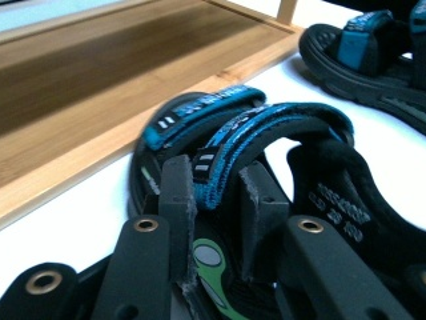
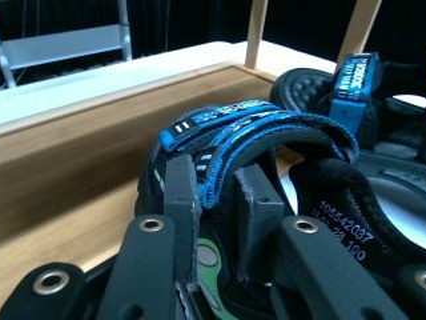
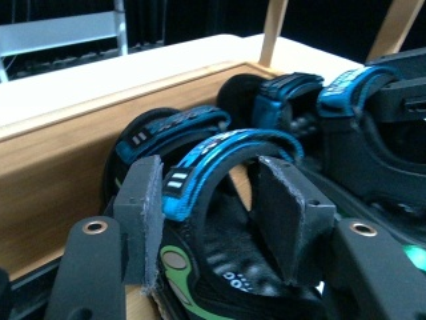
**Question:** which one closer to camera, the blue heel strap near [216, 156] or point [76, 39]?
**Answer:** The blue heel strap near [216, 156], by the look of it.

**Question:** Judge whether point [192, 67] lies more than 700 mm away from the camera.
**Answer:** no

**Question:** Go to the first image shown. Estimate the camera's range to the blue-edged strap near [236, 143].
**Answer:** Around 97 mm.

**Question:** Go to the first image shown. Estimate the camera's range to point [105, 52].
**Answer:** Maybe 280 mm.

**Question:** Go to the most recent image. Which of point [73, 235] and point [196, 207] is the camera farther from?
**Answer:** That would be point [196, 207].

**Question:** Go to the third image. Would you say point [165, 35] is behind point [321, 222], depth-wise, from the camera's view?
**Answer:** yes

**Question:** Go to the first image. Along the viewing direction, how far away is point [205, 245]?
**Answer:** It's 93 mm away.

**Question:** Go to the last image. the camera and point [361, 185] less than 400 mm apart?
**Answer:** yes

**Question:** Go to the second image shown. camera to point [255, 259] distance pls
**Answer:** Looks like 80 mm.

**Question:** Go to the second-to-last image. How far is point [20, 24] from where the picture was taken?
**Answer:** It's 1690 mm away.

